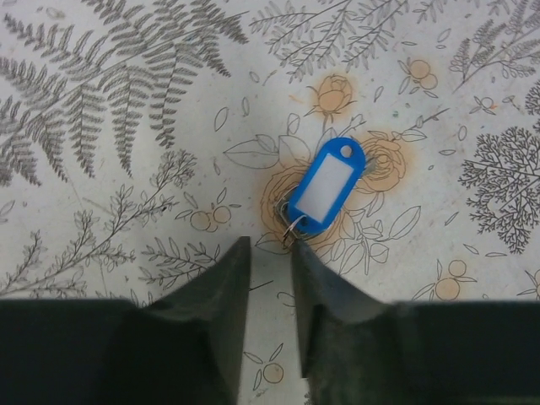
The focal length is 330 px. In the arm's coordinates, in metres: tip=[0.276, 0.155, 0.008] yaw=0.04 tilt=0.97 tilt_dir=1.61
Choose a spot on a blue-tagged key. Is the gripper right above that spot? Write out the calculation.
Blue-tagged key: pixel (317, 200)
Going straight down, the gripper lands at: (271, 247)
Gap right in the image ≈ 0.022 m
Gap up in the image ≈ 0.022 m
Image right, in the arm's axes = (cos(yaw), sin(yaw)) = (cos(0.04), sin(0.04)) = (0.999, 0.040)
Image up, in the arm's axes = (-sin(yaw), cos(yaw)) = (-0.040, 0.999)
Move = gap right × image right + gap up × image up = 0.022 × (0.999, 0.040) + 0.022 × (-0.040, 0.999) = (0.021, 0.023) m
New position = tip + move = (0.276, 0.155) + (0.021, 0.023) = (0.297, 0.178) m
Length of the move = √(0.021² + 0.023²) = 0.031 m
Lined up (within 0.02 m)? 0.031 ≥ 0.02, so no
